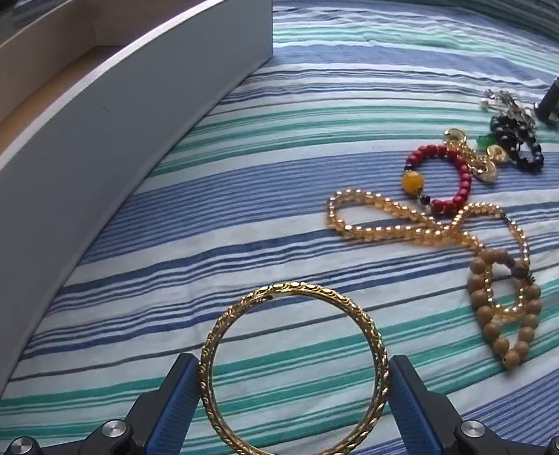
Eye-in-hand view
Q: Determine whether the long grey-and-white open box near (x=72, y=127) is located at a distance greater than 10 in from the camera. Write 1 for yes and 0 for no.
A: 0
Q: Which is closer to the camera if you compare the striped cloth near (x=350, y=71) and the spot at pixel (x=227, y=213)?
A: The spot at pixel (x=227, y=213)
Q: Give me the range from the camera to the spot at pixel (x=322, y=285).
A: 20.3 cm
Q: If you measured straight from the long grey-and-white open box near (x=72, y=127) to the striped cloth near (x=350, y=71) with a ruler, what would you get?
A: 28.4 cm
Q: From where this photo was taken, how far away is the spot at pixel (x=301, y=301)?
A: 19.8 cm
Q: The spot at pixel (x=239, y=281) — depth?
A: 20.5 cm
